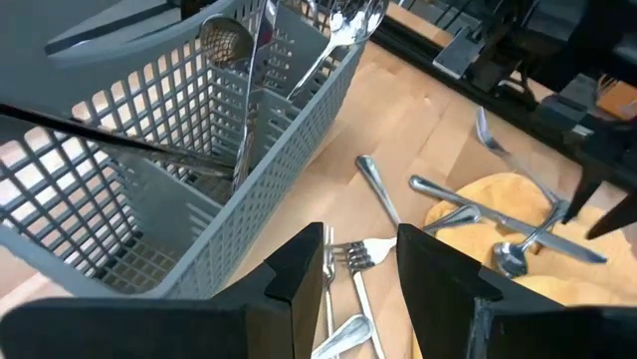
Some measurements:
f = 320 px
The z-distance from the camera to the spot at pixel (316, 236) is 4 inches.
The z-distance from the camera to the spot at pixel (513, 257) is 13 inches.
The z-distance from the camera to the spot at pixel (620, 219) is 11 inches.
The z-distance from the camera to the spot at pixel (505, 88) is 20 inches.
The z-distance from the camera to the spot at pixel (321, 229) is 4 inches.
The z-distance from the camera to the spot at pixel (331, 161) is 15 inches.
